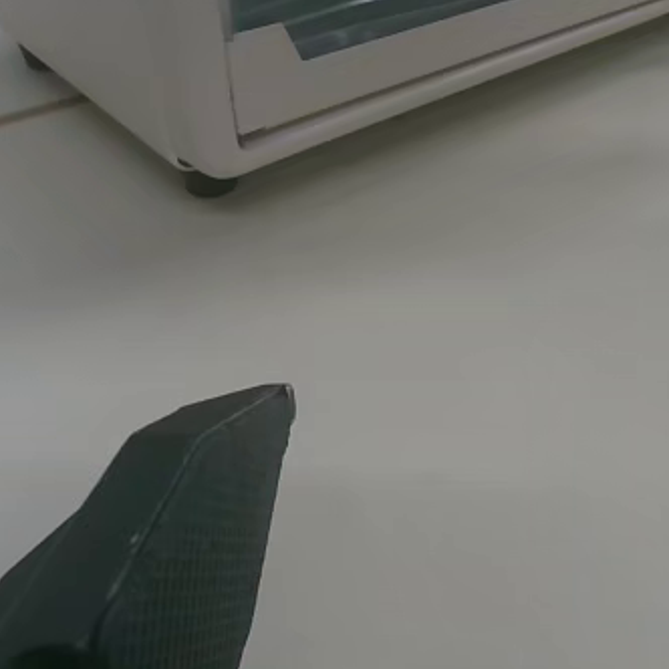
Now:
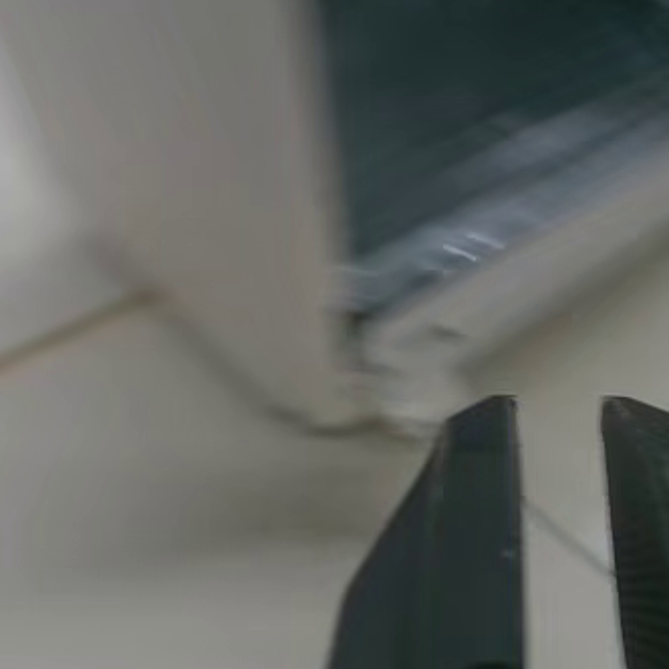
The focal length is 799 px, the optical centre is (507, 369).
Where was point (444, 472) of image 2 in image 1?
on the gripper
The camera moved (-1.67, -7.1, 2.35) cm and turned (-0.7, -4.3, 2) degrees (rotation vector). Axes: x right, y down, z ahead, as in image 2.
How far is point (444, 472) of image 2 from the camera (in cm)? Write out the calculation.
In image 1: it moves with the camera, so can't triangulate
Depth by eye ≈ 7.3 cm
